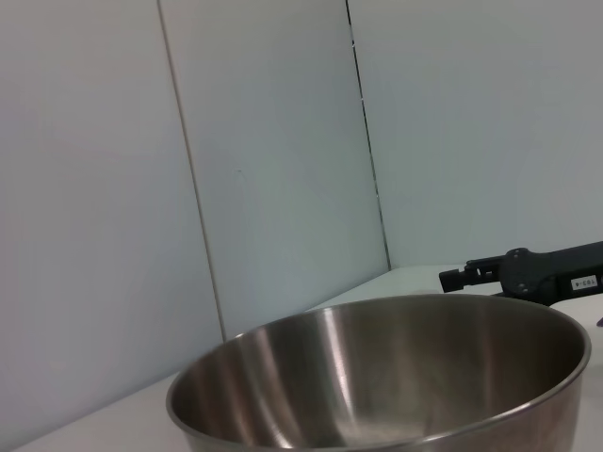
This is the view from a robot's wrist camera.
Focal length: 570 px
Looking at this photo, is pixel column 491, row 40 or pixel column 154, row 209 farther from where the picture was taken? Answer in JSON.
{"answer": "pixel column 491, row 40"}
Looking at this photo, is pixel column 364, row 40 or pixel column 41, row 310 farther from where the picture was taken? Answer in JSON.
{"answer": "pixel column 364, row 40"}
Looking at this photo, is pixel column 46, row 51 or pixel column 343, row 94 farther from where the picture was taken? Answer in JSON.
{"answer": "pixel column 343, row 94"}
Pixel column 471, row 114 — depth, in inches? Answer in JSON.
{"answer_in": 33.4}
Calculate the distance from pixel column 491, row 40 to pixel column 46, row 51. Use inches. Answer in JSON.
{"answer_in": 22.8}
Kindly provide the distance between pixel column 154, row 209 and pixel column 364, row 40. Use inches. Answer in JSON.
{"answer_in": 19.4}
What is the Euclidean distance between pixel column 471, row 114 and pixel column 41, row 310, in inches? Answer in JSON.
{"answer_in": 24.9}
